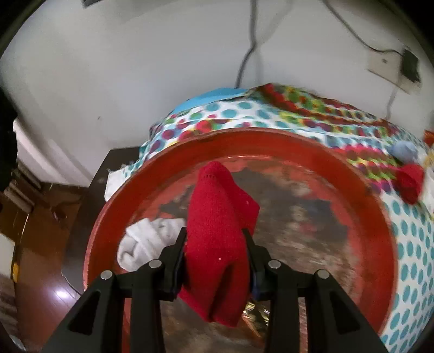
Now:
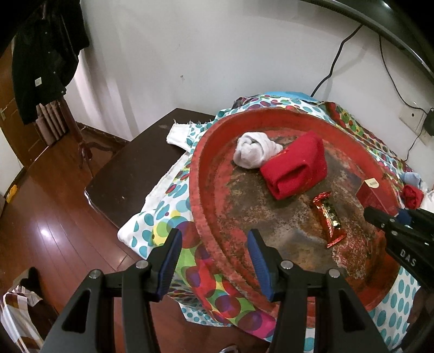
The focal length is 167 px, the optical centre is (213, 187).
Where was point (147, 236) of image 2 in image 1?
hidden
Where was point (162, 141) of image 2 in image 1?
[102, 199]
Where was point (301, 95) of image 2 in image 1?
[219, 93]
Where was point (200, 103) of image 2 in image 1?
[127, 137]
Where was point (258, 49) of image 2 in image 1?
[152, 55]
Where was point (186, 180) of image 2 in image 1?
hidden
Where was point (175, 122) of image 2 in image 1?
[109, 172]
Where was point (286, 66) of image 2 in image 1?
[193, 59]
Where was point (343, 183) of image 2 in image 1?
[296, 232]
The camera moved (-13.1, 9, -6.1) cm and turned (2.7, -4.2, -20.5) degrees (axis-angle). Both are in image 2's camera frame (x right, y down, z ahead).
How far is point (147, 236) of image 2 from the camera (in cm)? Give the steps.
Same point in image 1: hidden, so can't triangulate
Depth ≈ 29.3 cm
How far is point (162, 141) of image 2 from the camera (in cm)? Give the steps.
Same point in image 1: (102, 199)
Lens distortion: too large to triangulate
Depth ≈ 49.1 cm
